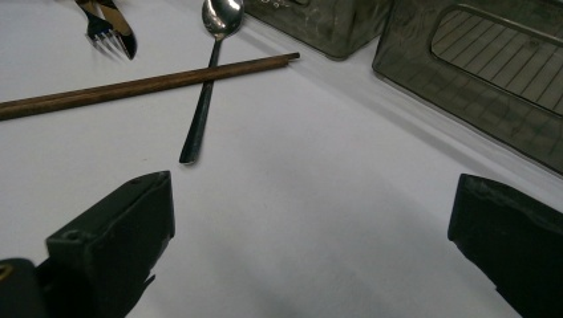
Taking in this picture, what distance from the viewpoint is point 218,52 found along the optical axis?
232mm

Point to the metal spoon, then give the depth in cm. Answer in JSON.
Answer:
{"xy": [206, 85], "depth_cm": 20.7}

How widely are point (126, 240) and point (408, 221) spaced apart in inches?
4.99

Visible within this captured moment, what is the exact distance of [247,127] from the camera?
7.18 inches

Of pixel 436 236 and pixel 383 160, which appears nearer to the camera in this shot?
pixel 436 236

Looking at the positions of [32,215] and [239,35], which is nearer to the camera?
[32,215]

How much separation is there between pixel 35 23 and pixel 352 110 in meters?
0.30

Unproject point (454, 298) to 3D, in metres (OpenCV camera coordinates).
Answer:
(0.074, 0.059, 0.121)

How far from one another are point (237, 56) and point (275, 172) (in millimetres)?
116

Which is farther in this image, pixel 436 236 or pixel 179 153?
pixel 179 153

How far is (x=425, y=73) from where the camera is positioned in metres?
0.18

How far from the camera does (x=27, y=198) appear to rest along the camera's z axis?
15.4 centimetres

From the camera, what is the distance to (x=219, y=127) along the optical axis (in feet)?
0.60

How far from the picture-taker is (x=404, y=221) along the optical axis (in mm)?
143

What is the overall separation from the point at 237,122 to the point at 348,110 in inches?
2.89

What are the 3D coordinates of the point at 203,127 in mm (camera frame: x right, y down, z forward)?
(-49, -20, 183)

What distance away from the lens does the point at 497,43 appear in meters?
0.23

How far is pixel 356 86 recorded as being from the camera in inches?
8.06
